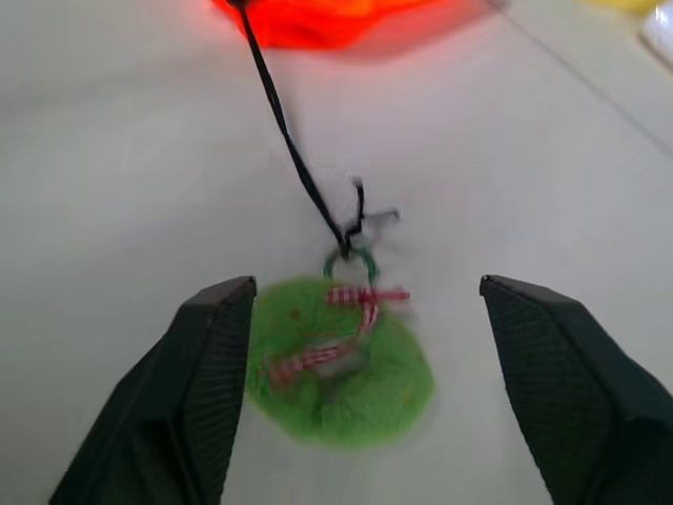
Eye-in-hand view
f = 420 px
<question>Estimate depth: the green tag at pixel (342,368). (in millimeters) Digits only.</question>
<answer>151</answer>
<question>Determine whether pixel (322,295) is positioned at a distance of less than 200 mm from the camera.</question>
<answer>yes</answer>
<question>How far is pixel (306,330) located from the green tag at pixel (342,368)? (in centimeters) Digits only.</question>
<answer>1.9</answer>
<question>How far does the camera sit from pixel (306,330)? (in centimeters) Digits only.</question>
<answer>15.5</answer>
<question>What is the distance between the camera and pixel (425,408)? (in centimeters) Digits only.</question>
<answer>14.5</answer>
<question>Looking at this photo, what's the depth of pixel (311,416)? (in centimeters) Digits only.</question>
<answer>14.1</answer>
